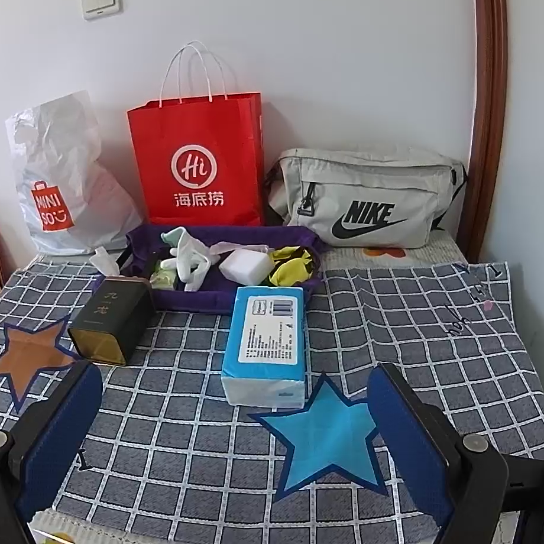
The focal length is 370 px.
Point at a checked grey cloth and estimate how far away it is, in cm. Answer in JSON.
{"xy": [176, 463], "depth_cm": 34.5}
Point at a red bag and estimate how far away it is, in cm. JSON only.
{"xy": [199, 148], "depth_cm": 63.3}
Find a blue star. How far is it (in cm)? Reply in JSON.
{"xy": [331, 433], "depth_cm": 35.5}
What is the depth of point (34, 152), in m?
0.575
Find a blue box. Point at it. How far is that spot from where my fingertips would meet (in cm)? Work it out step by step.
Where the fingertips would meet: pixel (238, 367), depth ≈ 12.9 cm
Blue box: pixel (265, 361), depth ≈ 38.8 cm
Forward = object depth − fingertip depth = 38.8 − 12.9 = 25.9 cm
Right of the fingertips ≈ 3.2 cm
Down from the fingertips ≈ 6.7 cm
Distance = √(forward² + right² + down²) = √(25.9² + 3.2² + 6.7²) = 26.9 cm
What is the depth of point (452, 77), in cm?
60.2
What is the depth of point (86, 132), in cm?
59.0
